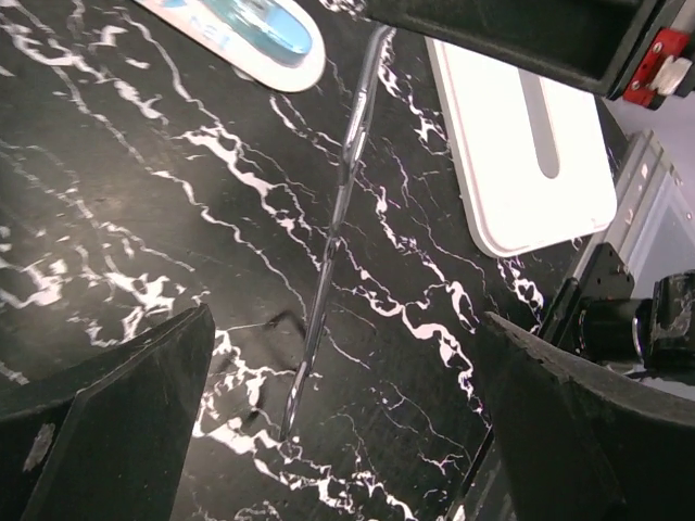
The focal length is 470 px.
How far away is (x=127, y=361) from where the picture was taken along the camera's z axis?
0.325 feet

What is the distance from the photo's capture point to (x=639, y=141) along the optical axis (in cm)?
58.1

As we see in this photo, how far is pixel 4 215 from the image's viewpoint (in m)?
0.238

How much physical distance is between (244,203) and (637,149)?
0.515m

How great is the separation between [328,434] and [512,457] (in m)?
0.219

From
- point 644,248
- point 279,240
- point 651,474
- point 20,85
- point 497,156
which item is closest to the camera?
point 651,474

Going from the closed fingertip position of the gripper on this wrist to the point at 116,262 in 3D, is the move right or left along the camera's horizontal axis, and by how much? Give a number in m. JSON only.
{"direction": "left", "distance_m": 0.127}

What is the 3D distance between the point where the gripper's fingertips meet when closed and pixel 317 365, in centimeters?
17.8

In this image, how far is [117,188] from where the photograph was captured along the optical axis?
26.7 cm

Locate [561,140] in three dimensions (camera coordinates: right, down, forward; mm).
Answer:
(214, -120, 467)

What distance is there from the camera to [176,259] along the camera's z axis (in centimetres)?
27.9

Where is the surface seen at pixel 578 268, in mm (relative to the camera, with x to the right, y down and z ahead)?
(239, 9, 484)

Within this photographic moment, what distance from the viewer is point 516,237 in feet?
1.377

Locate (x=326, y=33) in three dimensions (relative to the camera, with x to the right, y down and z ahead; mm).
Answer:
(-16, -172, 355)

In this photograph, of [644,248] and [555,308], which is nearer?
[555,308]

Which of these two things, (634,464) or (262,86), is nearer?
(634,464)

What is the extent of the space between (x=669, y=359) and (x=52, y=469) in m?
0.431

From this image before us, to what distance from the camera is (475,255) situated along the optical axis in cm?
40.8

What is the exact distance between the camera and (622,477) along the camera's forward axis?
69mm

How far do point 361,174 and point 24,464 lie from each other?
1.022ft

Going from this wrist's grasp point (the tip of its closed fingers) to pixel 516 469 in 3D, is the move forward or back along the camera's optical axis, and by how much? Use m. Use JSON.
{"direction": "back", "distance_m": 0.037}

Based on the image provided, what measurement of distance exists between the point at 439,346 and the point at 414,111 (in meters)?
0.195

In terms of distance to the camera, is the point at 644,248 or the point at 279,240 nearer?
the point at 279,240

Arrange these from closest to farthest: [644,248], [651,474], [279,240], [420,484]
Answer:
[651,474]
[279,240]
[420,484]
[644,248]

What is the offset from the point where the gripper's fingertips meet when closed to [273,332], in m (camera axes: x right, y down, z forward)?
(-0.046, 0.028, 0.156)

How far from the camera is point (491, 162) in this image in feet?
1.360

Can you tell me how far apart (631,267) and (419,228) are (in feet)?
1.025
